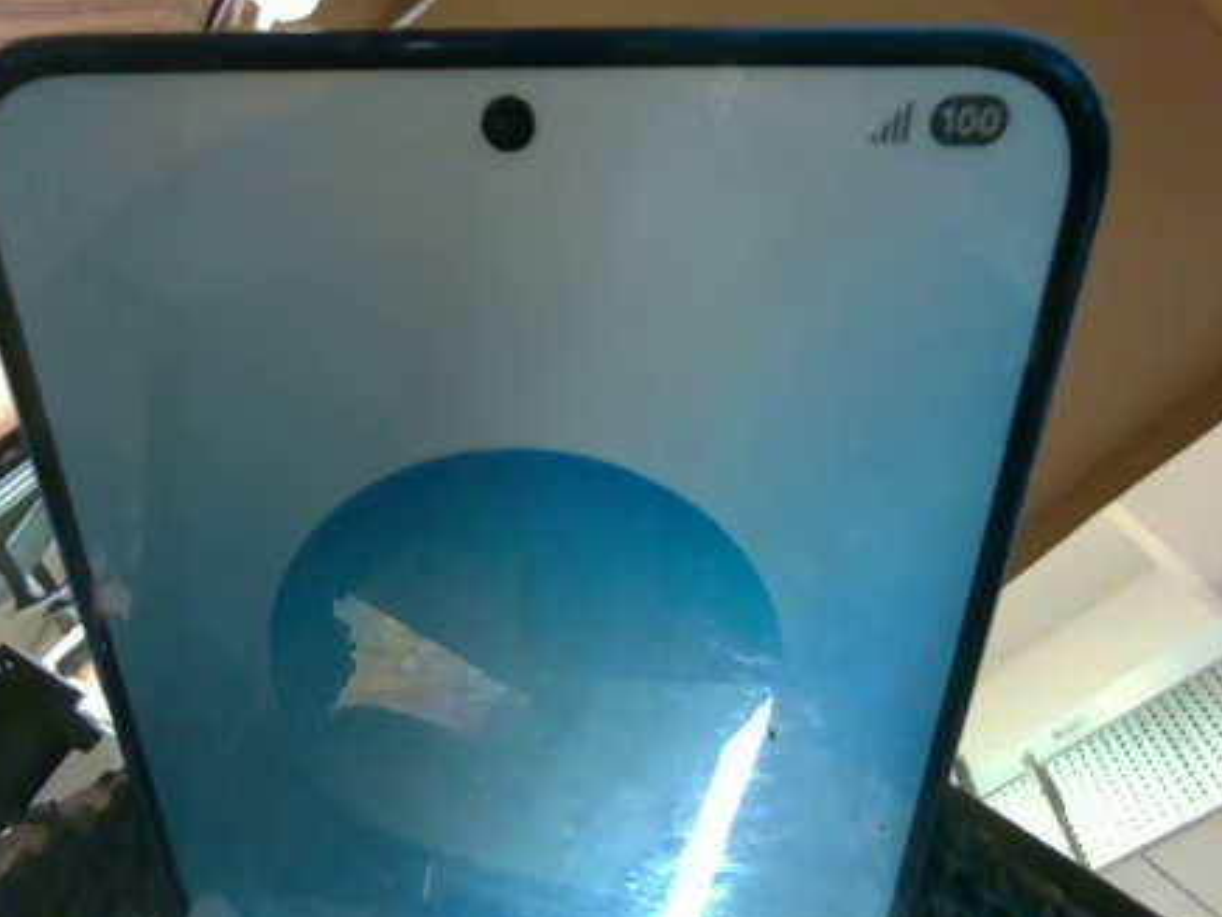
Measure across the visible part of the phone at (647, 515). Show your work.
Real size ~ 7.8 cm
Endpoints: (54, 515), (1015, 515)
Size in pixels = 1015 - 54 = 961 px
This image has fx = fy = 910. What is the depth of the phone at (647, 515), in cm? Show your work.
Distance from the camera = focal length * real size / size in pixels = 910 * 7.8 / 961 = 7.4 cm
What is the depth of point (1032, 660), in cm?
257.0
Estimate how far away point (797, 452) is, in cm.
7.1
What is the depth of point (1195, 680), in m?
2.23
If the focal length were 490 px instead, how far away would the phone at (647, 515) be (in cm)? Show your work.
Distance from the camera = focal length * real size / size in pixels = 490 * 7.8 / 961 = 4.0 cm
